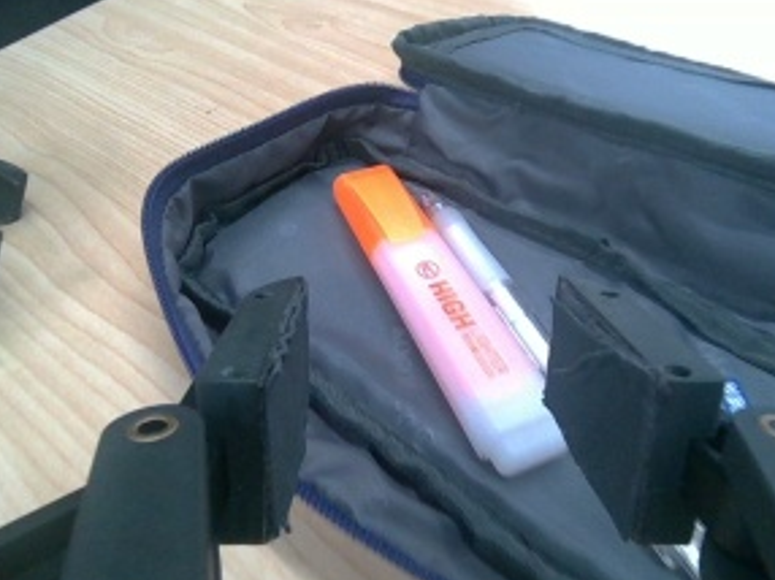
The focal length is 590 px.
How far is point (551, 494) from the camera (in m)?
0.147
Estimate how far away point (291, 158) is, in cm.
22.4
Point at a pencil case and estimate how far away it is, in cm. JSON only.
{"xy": [692, 185], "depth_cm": 17.7}
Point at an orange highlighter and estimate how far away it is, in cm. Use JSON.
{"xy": [480, 364], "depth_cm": 15.8}
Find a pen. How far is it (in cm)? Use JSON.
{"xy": [491, 277], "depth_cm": 18.6}
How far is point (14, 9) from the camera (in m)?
0.959
